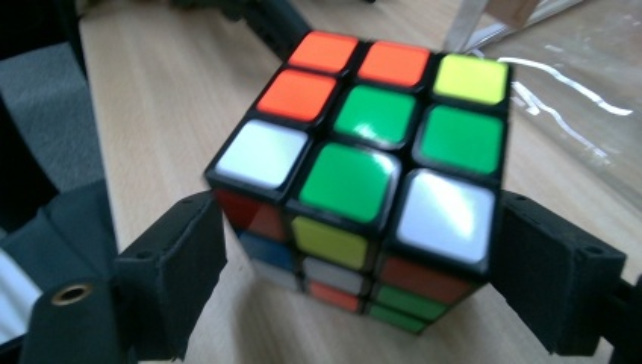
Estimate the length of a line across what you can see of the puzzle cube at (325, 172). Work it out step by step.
Physical size ≈ 5.1 cm
Edge pixels: (219, 153), (499, 204)
Size in the image = √((499 - 219)² + (204 - 153)²) = 285 px
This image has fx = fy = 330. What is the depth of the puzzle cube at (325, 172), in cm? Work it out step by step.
Distance = focal length · physical size / size in the image = 330 · 5.1 / 285 = 5.9 cm
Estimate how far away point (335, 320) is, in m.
0.10
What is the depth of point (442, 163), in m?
0.06
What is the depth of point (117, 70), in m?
0.18
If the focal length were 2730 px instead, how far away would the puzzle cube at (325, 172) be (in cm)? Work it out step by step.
Distance = focal length · physical size / size in the image = 2730 · 5.1 / 285 = 48.9 cm
